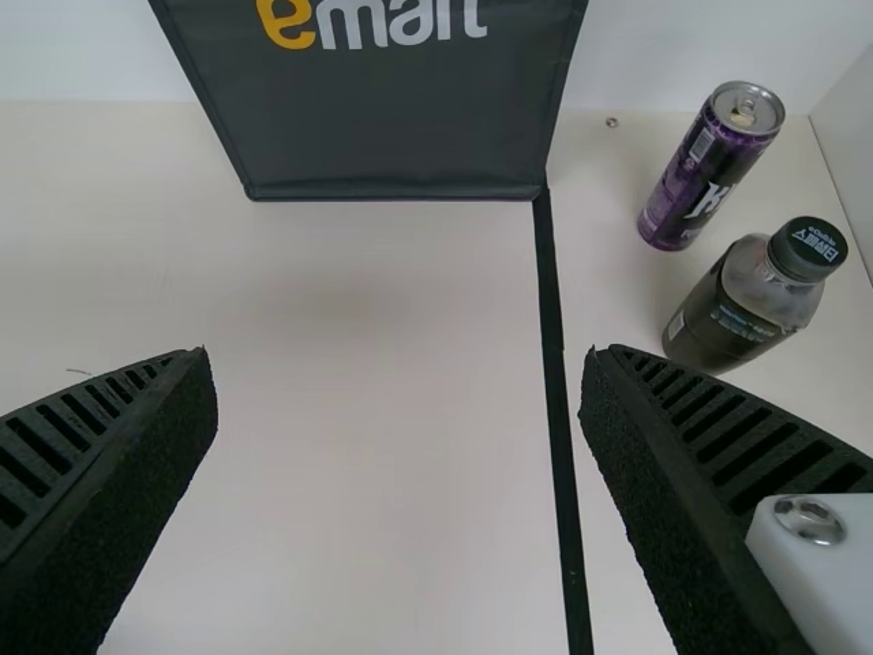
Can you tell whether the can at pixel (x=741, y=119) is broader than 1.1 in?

Yes

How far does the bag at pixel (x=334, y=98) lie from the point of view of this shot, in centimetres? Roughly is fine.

Approximately 41 cm

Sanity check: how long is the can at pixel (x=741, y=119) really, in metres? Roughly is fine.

Approximately 0.16 m

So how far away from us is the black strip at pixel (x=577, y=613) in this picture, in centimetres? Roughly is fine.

Approximately 38 cm

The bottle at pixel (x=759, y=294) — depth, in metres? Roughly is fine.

Approximately 0.35 m

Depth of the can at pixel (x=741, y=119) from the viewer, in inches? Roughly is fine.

Approximately 15 in

